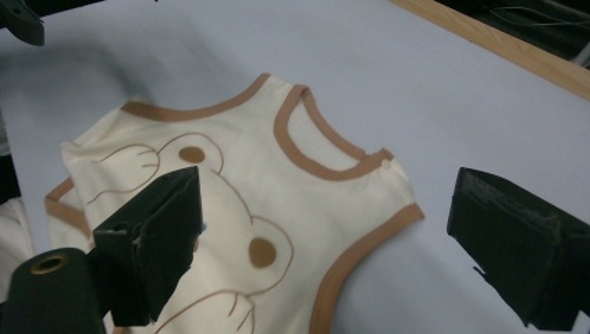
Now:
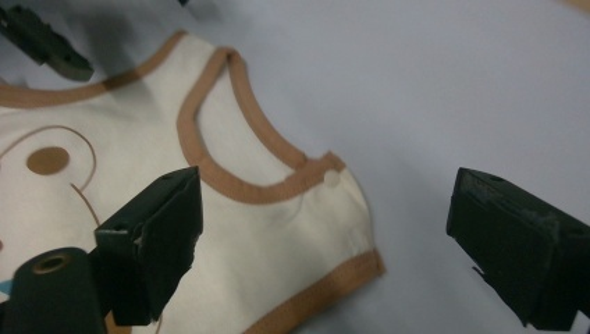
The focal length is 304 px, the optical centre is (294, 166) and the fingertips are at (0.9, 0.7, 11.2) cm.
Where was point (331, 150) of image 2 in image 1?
[384, 147]
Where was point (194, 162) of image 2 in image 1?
[292, 156]
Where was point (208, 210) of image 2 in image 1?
[306, 186]
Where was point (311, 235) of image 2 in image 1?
[377, 196]
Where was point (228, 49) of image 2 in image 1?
[303, 86]
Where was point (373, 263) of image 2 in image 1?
[417, 211]
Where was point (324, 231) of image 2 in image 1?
[385, 194]
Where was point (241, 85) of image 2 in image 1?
[313, 110]
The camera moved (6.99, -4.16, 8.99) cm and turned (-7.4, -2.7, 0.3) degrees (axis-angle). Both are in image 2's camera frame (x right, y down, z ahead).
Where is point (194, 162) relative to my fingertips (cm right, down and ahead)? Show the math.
Match in image 1: (292, 156)
Lens distortion: small
Without the rotation = (292, 156) rotated by (7.4, 2.7, -0.3) degrees = (306, 116)
Shift in x = 306 − 194 = 112 px
Pixels from centre = 306 − 294 = 12 px
Depth = (focal length × move right − pixels from centre × move ahead) ÷ shift = (304 × 6.99 − 12 × 8.99) ÷ 112 = (2124.96 − 107.88) ÷ 112 = 2017.08 ÷ 112 = 18.0 cm
Right of the camera = (x − centre x) × depth ÷ focal length = (194 − 294) × 18.0 ÷ 304 = -5.9 cm
Down from the camera = (y − centre y) × depth ÷ focal length = (162 − 166) × 18.0 ÷ 304 = -0.2 cm
Offset = (right, down, depth) − fingertips = (-5.9, -0.2, 18.0) − (0.9, 0.7, 11.2) = (-6.8, -0.9, 6.8) cm
If I closed now, would that point be between the fingertips? no
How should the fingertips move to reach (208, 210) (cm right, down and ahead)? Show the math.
Match in image 1: (306, 186)
Lens distortion: small
Without the rotation = (306, 186) rotated by (7.4, 2.7, -0.3) degrees = (320, 147)
Shift in x = 320 − 208 = 112 px
Pixels from centre = 320 − 294 = 26 px
Depth = (focal length × move right − pixels from centre × move ahead) ÷ shift = (304 × 6.99 − 26 × 8.99) ÷ 112 = (2124.96 − 233.74) ÷ 112 = 1891.22 ÷ 112 = 16.9 cm
Right of the camera = (x − centre x) × depth ÷ focal length = (208 − 294) × 16.9 ÷ 304 = -4.8 cm
Down from the camera = (y − centre y) × depth ÷ focal length = (210 − 166) × 16.9 ÷ 304 = 2.4 cm
Offset = (right, down, depth) − fingertips = (-4.8, 2.4, 16.9) − (0.9, 0.7, 11.2) = (-5.7, 1.7, 5.7) cm
If I closed now, would that point be between the fingertips? no
